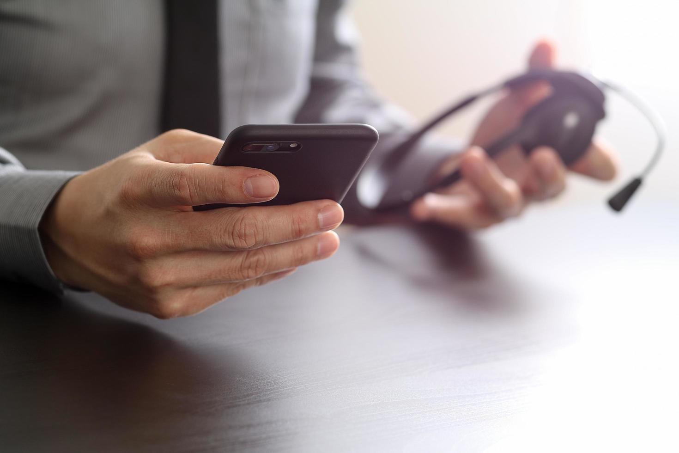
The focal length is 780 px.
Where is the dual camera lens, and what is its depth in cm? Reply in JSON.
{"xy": [271, 147], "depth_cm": 34.8}
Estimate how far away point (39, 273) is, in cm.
42.7
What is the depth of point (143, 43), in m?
0.616
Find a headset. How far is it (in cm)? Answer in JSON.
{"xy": [533, 131], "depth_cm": 63.7}
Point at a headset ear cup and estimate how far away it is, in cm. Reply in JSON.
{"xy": [560, 125], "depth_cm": 62.6}
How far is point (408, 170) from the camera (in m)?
0.747
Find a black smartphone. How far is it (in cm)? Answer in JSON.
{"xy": [300, 158], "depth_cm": 36.4}
